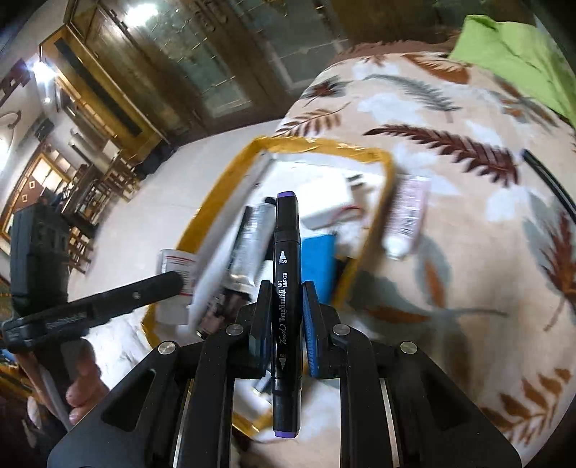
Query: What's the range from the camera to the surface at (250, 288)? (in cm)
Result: 19.6 cm
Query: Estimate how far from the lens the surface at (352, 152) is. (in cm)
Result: 22.1 cm
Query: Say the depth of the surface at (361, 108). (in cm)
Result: 30.2 cm
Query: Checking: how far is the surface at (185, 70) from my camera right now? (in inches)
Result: 47.7 in
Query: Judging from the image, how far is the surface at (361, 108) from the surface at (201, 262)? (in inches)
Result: 13.1 in
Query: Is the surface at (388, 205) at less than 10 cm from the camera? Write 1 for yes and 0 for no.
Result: 0
